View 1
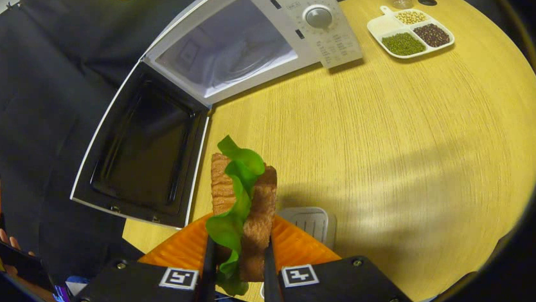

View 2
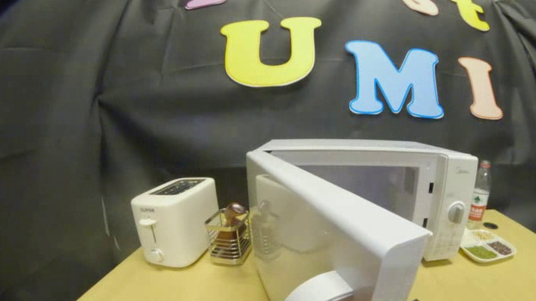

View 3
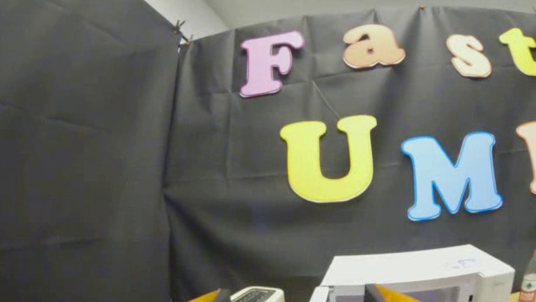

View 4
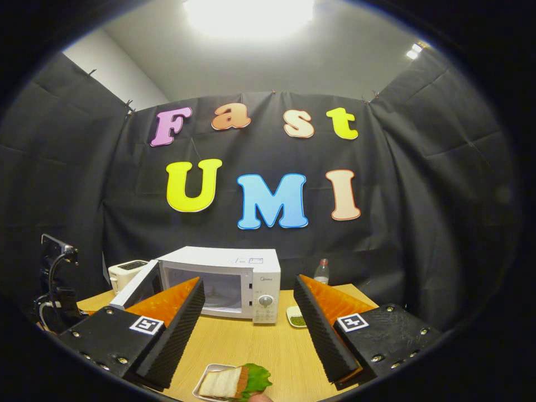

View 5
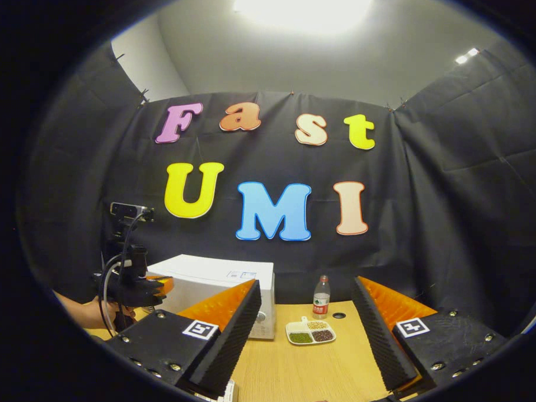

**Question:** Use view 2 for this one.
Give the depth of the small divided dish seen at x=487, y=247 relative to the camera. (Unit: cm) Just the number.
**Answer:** 40.4

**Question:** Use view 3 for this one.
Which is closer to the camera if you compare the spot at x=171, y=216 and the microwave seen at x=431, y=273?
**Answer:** microwave seen at x=431, y=273

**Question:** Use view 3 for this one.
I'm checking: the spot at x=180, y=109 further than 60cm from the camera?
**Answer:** yep

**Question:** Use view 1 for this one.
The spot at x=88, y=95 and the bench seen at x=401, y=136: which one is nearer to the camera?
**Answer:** bench seen at x=401, y=136

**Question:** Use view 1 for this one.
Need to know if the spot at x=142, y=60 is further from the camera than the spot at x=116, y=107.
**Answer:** yep

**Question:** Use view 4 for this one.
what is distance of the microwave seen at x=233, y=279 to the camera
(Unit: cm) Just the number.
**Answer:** 56.6

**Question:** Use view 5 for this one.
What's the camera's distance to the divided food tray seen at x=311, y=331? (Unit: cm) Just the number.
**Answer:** 47.3

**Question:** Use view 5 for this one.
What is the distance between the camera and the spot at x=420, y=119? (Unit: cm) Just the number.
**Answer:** 66.7

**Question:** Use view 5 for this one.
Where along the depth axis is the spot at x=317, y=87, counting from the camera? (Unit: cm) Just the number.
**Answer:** 192.9

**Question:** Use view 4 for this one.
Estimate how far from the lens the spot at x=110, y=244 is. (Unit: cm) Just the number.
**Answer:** 74.5

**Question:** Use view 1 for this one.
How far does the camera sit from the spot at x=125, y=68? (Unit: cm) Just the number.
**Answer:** 69.7

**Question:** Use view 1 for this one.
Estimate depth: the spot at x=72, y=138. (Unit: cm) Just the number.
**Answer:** 88.5

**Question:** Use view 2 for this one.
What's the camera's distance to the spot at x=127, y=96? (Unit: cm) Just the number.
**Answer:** 81.4

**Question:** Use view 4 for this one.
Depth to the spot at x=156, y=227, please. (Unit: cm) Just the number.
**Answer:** 82.2

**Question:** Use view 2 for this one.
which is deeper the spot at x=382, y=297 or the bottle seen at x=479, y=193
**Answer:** bottle seen at x=479, y=193

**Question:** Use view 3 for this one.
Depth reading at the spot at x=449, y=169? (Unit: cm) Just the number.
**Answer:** 81.0

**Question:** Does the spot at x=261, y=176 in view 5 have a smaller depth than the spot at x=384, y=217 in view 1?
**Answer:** nope

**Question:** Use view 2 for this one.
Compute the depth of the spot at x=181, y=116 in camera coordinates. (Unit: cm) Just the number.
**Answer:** 81.1

